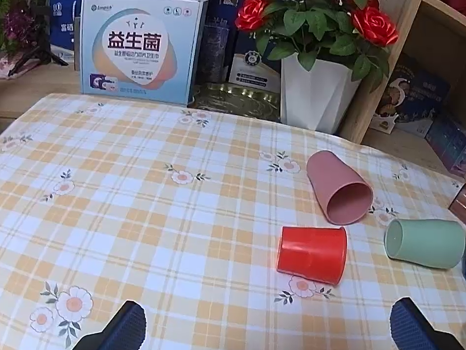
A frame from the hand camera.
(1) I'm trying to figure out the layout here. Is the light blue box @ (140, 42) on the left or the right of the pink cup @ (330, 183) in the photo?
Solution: Left
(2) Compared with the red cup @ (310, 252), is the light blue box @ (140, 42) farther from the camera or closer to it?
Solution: Farther
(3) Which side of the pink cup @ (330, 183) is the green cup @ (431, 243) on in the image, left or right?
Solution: Right
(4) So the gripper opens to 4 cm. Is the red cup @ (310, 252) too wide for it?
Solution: Yes
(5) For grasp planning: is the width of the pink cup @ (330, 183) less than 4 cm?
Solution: No
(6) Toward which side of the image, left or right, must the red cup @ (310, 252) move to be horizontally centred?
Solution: Left
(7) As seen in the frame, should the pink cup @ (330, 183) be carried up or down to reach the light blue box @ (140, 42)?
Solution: Up
